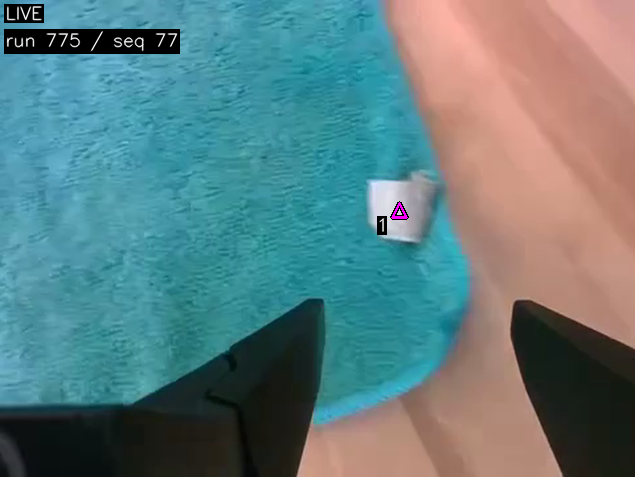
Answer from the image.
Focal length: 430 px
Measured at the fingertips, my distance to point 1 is 2in.
